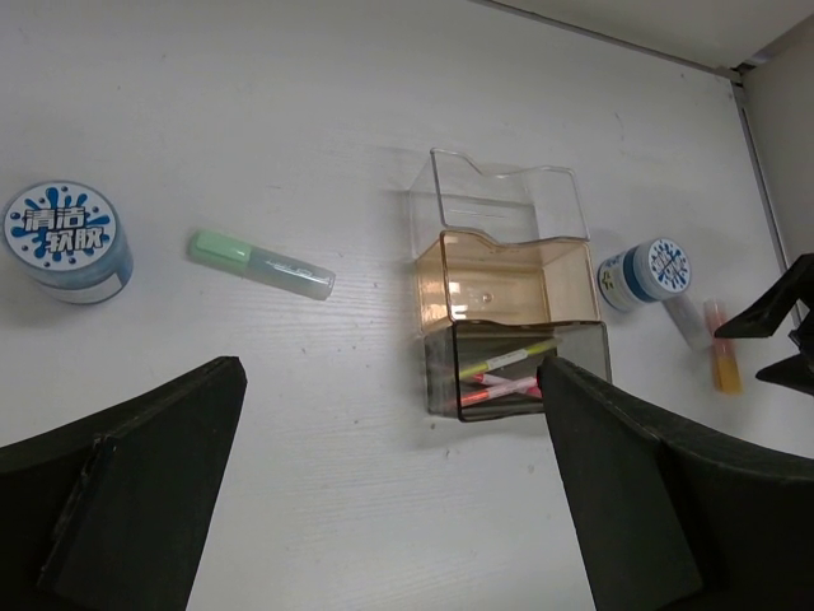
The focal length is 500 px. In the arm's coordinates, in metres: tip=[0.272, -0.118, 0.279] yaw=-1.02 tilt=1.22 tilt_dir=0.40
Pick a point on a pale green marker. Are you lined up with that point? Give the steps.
Pale green marker: at (261, 264)
Where the gripper would land, going straight down: (273, 429)
Error right in the image ≈ -0.021 m
Error up in the image ≈ 0.130 m
Image right, in the arm's axes = (cos(yaw), sin(yaw)) = (cos(-1.02), sin(-1.02)) = (0.523, -0.852)
Image up, in the arm's axes = (-sin(yaw), cos(yaw)) = (0.852, 0.523)
Move = error right × image right + error up × image up = -0.021 × (0.523, -0.852) + 0.130 × (0.852, 0.523) = (0.100, 0.086) m
New position = tip + move = (0.272, -0.118) + (0.100, 0.086) = (0.372, -0.032) m
Distance to move = √(0.100² + 0.086²) = 0.132 m
Lined up (within 0.02 m)? 0.132 ≥ 0.02, so no
